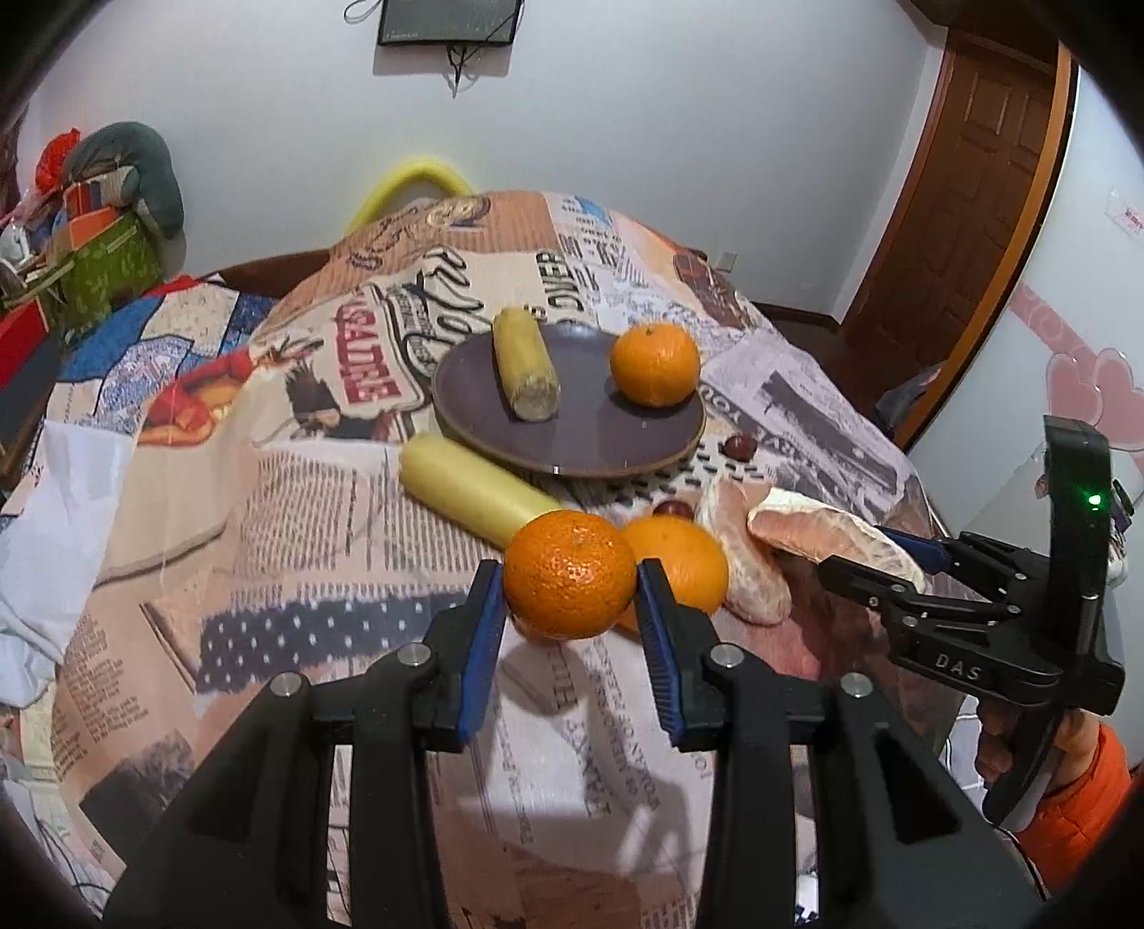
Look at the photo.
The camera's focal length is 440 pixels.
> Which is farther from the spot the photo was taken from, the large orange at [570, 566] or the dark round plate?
the dark round plate
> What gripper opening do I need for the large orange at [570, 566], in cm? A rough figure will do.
3 centimeters
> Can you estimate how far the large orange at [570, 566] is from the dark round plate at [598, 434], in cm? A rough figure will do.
20 centimeters
